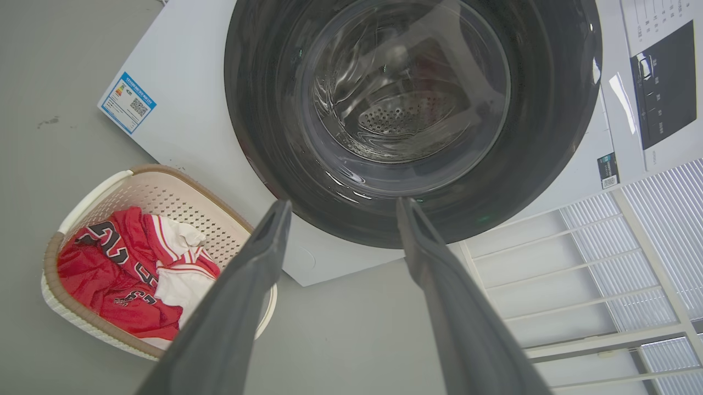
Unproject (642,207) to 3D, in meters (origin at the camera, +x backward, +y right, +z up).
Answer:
(-1.403, 1.616, -0.103)

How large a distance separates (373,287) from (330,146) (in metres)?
0.757

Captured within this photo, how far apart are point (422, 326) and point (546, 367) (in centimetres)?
90.2

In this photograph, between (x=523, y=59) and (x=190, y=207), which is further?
(x=190, y=207)

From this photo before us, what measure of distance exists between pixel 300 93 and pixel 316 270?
1.430 ft

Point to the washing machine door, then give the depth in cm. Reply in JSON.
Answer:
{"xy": [409, 105], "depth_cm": 43.7}

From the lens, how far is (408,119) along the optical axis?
1.487ft

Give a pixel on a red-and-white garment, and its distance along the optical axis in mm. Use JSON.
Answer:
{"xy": [121, 263], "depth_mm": 412}

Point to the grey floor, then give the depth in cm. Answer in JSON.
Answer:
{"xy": [55, 54], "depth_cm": 48.3}

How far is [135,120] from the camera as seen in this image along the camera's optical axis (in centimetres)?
48.9

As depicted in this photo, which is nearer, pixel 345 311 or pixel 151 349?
pixel 151 349

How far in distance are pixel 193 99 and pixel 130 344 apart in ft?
1.187

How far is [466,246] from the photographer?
186.2cm

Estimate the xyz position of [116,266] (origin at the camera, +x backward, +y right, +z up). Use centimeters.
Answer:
(-41.1, -36.6, -12.2)

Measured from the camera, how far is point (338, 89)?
441 millimetres

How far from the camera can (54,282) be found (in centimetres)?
26.8

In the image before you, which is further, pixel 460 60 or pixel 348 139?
pixel 348 139

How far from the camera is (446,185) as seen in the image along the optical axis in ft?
1.466

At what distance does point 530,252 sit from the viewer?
171.0 centimetres

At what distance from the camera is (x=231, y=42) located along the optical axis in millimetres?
354

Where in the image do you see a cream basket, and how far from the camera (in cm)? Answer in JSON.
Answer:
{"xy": [161, 192], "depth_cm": 45.5}

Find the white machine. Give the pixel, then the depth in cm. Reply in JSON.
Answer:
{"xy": [187, 109], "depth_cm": 45.8}
